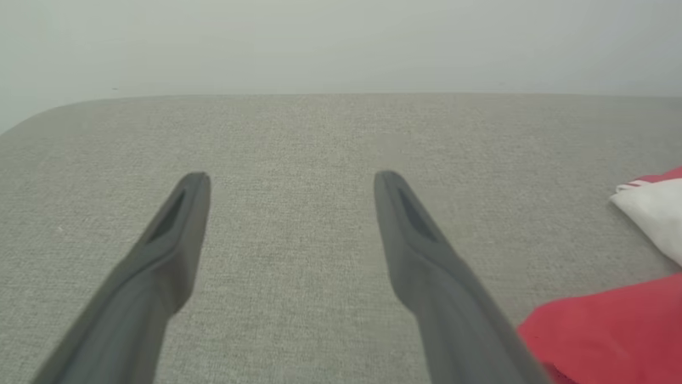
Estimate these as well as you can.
Please report the distance between the lens and the spot at <162, 104>. Give it in cm. Answer: 46.3 centimetres
Please report the distance between the lens and the spot at <194, 70>. Give it in cm. Answer: 66.3 centimetres
Please report the distance between the lens and the spot at <442, 192>. Give it in cm. Answer: 30.9 centimetres
Please report the distance between the lens and the spot at <586, 163>. Give it in cm. Answer: 33.4 centimetres
Please report the distance between the lens and the spot at <656, 134>. Give it in cm. Answer: 36.7 centimetres
Please report the distance between the lens and the spot at <156, 186>. Give it in cm. Answer: 31.6 centimetres
Camera distance of the spot at <171, 10>, in cm? Answer: 60.4 centimetres
Length of the straight line joining the spot at <442, 192> and the spot at <586, 163>, in cm? Answer: 12.2 centimetres
